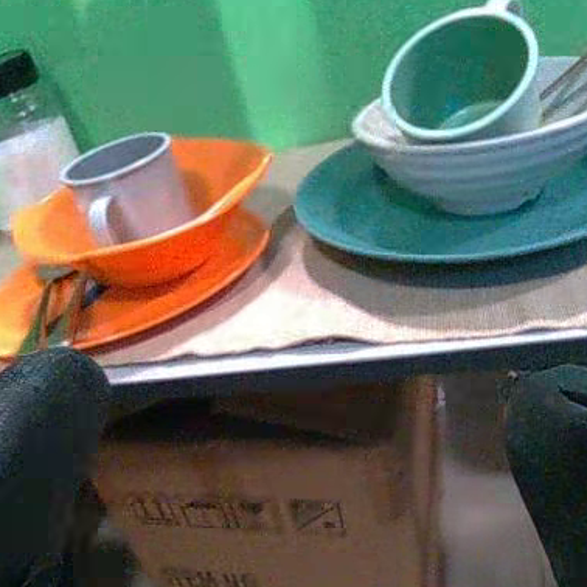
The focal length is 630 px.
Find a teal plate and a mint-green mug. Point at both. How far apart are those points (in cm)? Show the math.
Teal plate: pixel (351, 208), depth ≈ 41.8 cm
Mint-green mug: pixel (458, 81), depth ≈ 37.0 cm
Gap across the image ≈ 8.7 cm
Depth gap = 41.8 - 37.0 = 4.8 cm
Total distance = √(gap across the image² + depth gap²) = √(8.7² + 4.8²) = 9.9 cm
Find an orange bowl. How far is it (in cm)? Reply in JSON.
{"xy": [221, 170], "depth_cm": 46.7}
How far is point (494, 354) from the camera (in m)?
0.29
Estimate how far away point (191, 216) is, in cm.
44.6
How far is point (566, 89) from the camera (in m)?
0.38
